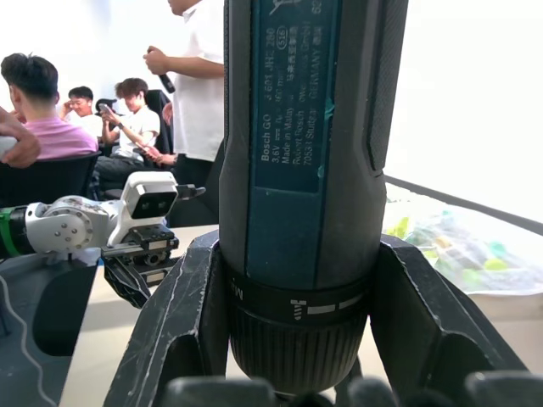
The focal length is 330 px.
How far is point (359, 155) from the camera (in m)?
0.063
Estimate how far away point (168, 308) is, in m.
0.061
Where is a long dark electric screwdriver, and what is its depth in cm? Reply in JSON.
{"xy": [314, 64], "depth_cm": 5.8}
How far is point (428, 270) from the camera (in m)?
0.068
